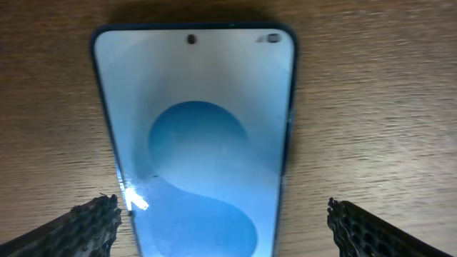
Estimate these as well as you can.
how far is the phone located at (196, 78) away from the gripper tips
55 mm
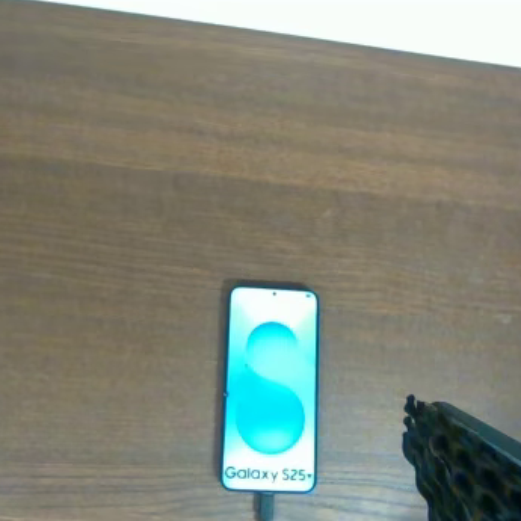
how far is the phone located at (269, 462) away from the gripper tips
320 mm
